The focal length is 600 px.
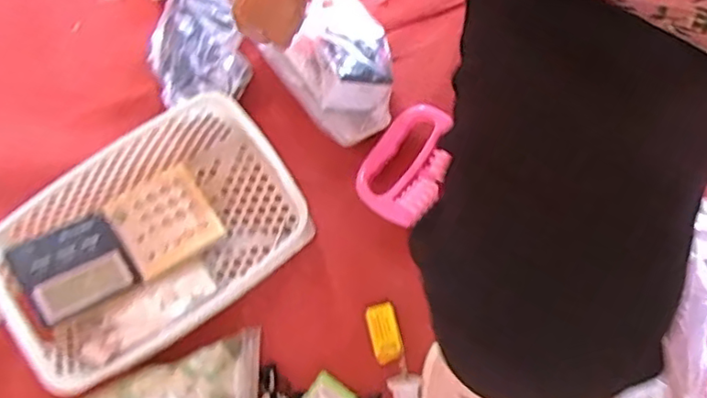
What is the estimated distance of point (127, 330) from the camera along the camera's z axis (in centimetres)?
66.3

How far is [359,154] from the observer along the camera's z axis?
2.398 ft

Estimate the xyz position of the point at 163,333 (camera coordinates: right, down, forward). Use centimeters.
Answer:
(-18.1, 13.3, 65.6)

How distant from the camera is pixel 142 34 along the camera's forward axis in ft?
2.69

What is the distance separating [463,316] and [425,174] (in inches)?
15.85

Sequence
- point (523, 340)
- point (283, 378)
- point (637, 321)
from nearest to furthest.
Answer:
1. point (637, 321)
2. point (523, 340)
3. point (283, 378)

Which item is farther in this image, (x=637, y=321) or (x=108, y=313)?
(x=108, y=313)

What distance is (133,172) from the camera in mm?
707

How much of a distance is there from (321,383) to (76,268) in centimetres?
27.1

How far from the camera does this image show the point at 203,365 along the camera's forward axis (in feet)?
2.20

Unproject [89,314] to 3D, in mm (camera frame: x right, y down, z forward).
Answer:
(-254, 114, 675)

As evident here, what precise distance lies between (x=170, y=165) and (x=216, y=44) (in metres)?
0.14

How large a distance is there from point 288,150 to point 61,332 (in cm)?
28.4

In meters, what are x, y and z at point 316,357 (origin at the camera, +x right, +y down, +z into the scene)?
(-0.034, 0.171, 0.678)

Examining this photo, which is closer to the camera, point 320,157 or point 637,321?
point 637,321

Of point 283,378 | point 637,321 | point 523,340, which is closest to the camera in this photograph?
point 637,321

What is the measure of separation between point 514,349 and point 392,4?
22.33 inches

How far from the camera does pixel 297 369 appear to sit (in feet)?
2.22

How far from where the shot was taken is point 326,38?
26.28 inches

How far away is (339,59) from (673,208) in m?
0.46

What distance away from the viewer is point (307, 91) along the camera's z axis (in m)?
0.70

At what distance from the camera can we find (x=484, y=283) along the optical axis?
0.28 m
